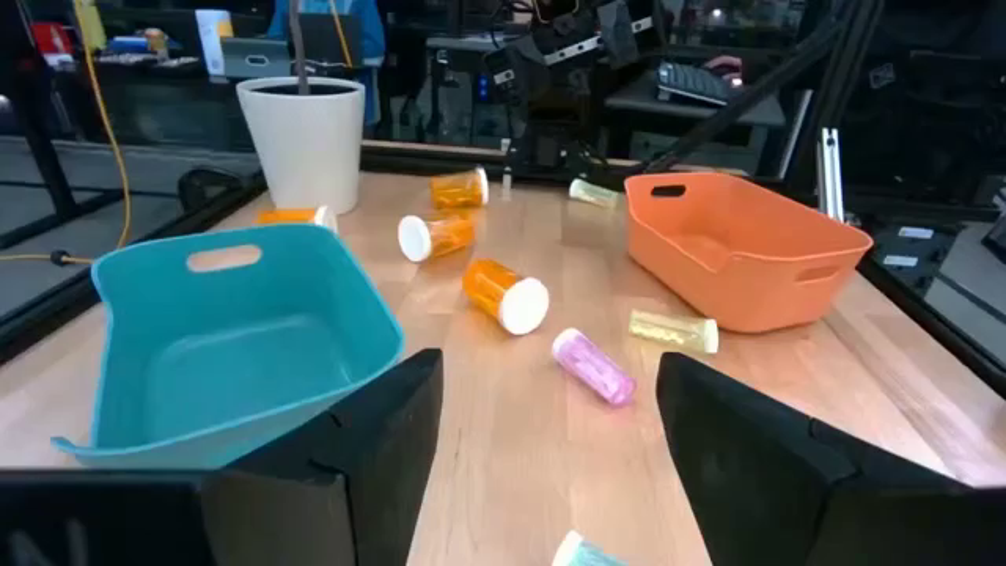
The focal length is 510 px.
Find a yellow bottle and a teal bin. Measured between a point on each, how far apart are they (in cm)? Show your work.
Yellow bottle: at (508, 293), depth ≈ 41.0 cm
Teal bin: at (245, 343), depth ≈ 38.6 cm
Difference in the image plane ≈ 20.3 cm
Depth difference = 41.0 - 38.6 = 2.4 cm
Distance = sqrt(difference in the image plane^2 + depth difference^2) = sqrt(20.3^2 + 2.4^2) = 20.4 cm
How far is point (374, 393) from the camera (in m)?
0.083
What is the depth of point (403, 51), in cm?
305.5
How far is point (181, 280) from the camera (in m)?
0.360
